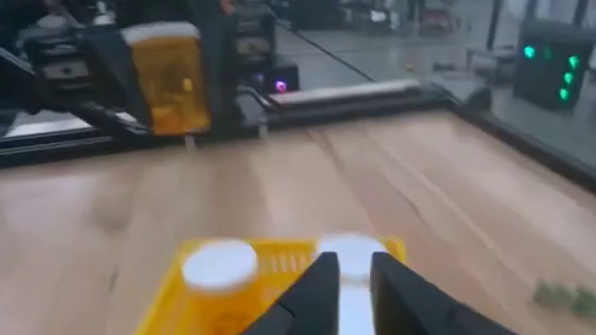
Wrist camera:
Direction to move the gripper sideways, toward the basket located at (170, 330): left.
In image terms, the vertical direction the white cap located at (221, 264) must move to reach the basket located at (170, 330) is down.
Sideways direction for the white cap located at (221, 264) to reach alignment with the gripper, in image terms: right.
